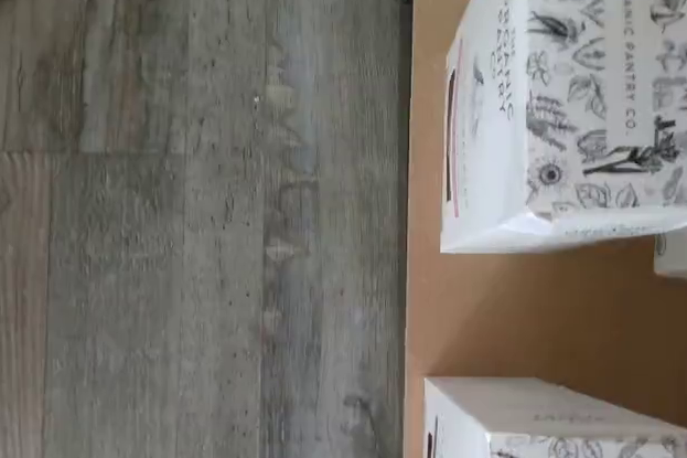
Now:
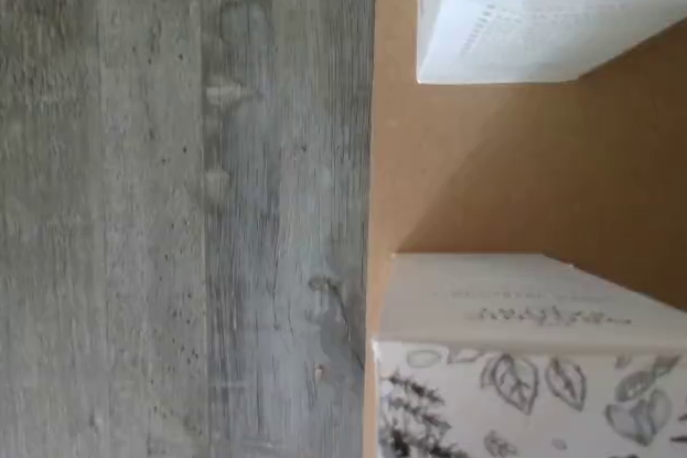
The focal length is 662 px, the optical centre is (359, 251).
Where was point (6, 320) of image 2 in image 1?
[89, 437]
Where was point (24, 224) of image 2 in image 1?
[112, 355]
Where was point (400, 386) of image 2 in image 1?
[503, 457]
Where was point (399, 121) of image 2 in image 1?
[427, 279]
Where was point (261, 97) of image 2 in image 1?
[309, 254]
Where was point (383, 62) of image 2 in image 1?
[415, 237]
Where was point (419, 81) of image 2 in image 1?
[442, 250]
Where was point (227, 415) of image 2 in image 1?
out of view
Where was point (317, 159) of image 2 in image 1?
[351, 301]
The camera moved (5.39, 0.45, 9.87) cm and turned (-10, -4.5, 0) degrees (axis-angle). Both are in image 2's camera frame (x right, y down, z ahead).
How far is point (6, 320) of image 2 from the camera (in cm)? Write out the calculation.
Match in image 1: (89, 437)
Lens distortion: small
With the camera's turn undone = (89, 437) rotated by (10, 4.5, 0) degrees = (155, 314)
Parallax in x = 155 - 6 = 149 px
Pixels from centre = 155 - 359 = -204 px
Depth = (focal length * move right - pixels from centre * move ahead) / parallax = (662 * 5.39 - (-204) * 9.87) / 149 = (3568.18 - (-2013.48)) / 149 = 5581.66 / 149 = 37.5 cm
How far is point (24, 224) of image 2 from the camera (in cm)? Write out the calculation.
Match in image 1: (112, 355)
Lens distortion: small
With the camera's turn undone = (112, 355) rotated by (10, 4.5, 0) degrees = (172, 237)
Parallax in x = 172 - 24 = 148 px
Pixels from centre = 172 - 359 = -187 px
Depth = (focal length * move right - pixels from centre * move ahead) / parallax = (662 * 5.39 - (-187) * 9.87) / 148 = (3568.18 - (-1845.69)) / 148 = 5413.87 / 148 = 36.6 cm
